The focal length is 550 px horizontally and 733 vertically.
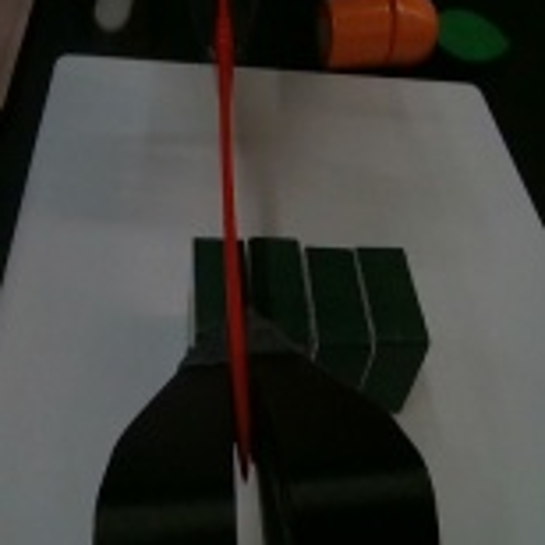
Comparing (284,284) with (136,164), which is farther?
(136,164)

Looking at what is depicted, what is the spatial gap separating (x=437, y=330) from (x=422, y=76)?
17.1 cm

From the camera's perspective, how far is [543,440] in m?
0.218

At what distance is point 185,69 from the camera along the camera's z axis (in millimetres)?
328

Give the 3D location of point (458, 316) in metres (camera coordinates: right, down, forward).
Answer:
(0.081, 0.014, 0.248)

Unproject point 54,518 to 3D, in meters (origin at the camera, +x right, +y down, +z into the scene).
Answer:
(-0.070, 0.060, 0.172)

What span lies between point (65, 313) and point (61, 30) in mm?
184

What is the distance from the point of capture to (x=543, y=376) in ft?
0.773

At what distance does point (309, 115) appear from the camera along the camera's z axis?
31.9cm

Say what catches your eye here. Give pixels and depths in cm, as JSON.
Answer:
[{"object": "dark green sushi roll", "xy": [323, 313], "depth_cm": 19.0}, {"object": "white cutting board", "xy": [104, 221], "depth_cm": 25.0}]

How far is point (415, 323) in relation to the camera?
0.194 metres

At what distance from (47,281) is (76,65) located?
0.436ft

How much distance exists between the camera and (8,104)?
0.946 feet

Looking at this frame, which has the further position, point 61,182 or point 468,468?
point 61,182

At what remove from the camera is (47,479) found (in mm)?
178

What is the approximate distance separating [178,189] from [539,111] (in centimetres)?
24.0

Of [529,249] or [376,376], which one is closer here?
[376,376]

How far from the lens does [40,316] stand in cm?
21.5
